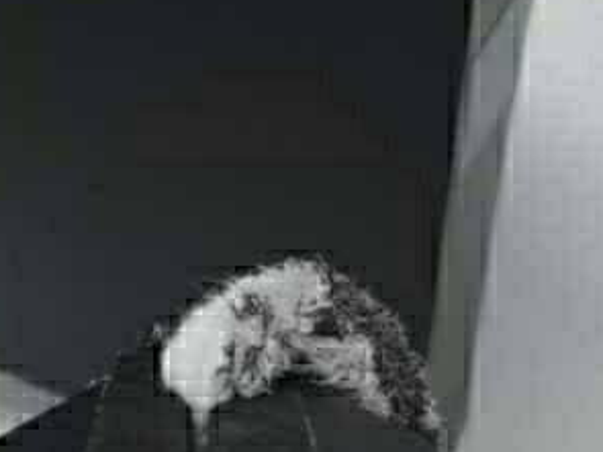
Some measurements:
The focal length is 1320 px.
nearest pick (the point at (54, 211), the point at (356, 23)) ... The point at (356, 23)
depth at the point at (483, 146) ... 44.4 cm
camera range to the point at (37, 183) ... 50.1 cm
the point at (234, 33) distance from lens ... 40.9 cm
